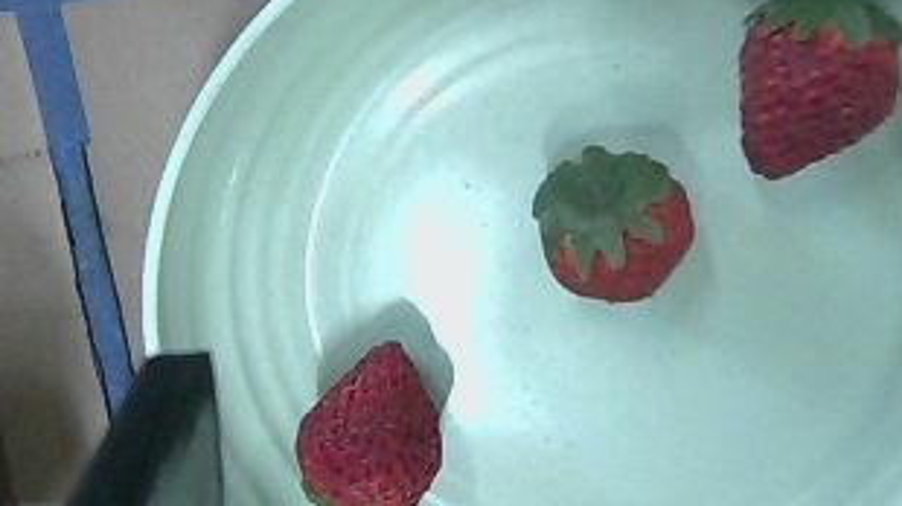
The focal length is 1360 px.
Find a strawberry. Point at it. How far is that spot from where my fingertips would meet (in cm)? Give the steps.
Where the fingertips would meet: at (586, 389), depth ≈ 15.9 cm
Strawberry: at (819, 62), depth ≈ 25.3 cm
Ahead = object depth − fingertip depth = 25.3 − 15.9 = 9.4 cm
Right of the fingertips ≈ 5.0 cm
Down from the fingertips ≈ -3.8 cm
Straight-line distance = √(ahead² + right² + down²) = √(9.4² + 5.0² + (-3.8)²) = 11.3 cm
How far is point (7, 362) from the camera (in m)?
0.31
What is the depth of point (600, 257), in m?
0.26
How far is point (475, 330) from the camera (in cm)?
29.9
